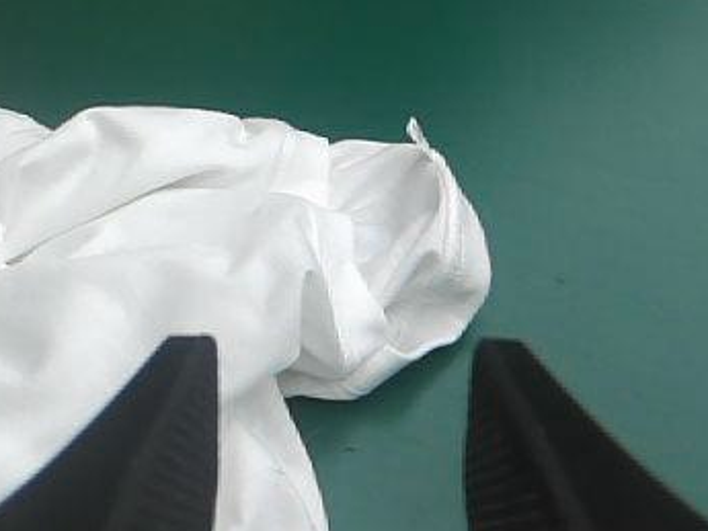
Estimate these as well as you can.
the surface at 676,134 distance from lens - 44.6cm.
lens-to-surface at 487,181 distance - 41.9cm.
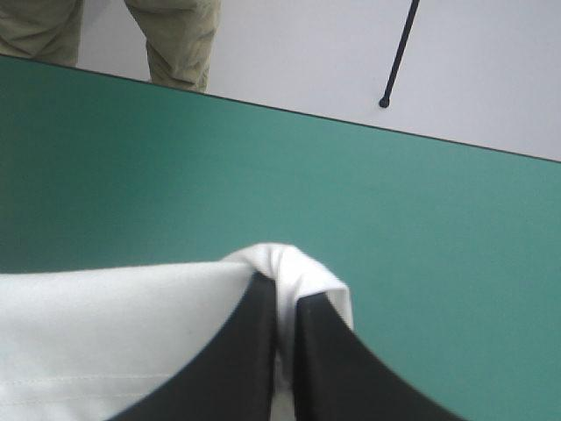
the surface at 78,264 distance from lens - 27.3cm.
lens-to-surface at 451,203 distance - 32.0cm.
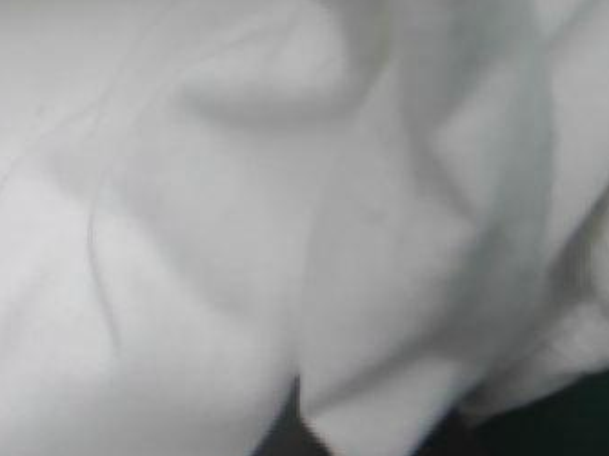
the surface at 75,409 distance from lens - 13.5cm.
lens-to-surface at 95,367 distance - 13.5cm.
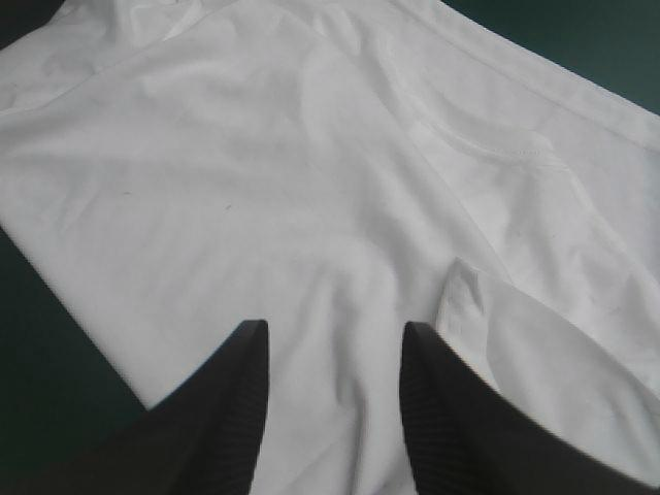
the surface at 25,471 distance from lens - 30.2cm.
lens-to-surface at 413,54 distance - 38.4cm.
